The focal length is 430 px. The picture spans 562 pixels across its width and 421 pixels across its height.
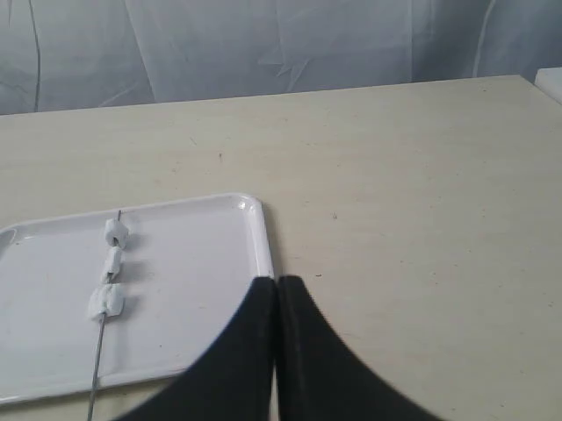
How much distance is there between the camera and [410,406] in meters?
0.063

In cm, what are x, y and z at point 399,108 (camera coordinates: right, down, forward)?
(16.0, -11.3, 58.1)

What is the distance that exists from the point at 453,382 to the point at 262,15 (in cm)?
59.5

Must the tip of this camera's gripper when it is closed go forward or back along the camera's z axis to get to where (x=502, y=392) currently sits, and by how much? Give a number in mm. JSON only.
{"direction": "forward", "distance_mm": 142}

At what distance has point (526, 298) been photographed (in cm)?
31.6

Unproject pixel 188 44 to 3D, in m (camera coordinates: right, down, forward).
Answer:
(-0.151, -0.247, 0.722)

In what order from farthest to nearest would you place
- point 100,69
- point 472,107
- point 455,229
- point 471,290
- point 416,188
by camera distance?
point 100,69, point 472,107, point 416,188, point 455,229, point 471,290

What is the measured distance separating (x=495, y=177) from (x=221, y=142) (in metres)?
0.314

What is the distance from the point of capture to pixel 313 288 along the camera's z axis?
340mm

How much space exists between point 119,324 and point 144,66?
542 mm

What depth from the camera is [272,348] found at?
3.40 inches

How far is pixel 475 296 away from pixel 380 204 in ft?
0.409

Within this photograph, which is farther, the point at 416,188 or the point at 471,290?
the point at 416,188

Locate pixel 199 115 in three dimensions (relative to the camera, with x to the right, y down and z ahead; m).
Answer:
(-0.114, -0.110, 0.616)

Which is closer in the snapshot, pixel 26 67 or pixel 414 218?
pixel 414 218

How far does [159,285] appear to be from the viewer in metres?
0.354

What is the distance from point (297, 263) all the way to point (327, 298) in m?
0.045

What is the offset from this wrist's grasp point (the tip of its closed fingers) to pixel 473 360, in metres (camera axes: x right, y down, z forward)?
(0.125, 0.076, 0.160)

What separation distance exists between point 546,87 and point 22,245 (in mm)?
648

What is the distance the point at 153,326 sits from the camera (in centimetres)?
32.1

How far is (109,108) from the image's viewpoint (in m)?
0.661

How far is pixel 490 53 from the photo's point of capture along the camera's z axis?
0.732m

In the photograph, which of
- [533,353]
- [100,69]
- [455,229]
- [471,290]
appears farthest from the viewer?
[100,69]

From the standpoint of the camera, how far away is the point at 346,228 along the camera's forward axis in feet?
1.296

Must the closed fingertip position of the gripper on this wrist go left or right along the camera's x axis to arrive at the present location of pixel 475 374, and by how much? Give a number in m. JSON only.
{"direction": "right", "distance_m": 0.123}

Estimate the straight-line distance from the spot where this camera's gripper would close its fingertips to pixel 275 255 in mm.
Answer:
254

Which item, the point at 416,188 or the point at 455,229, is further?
the point at 416,188
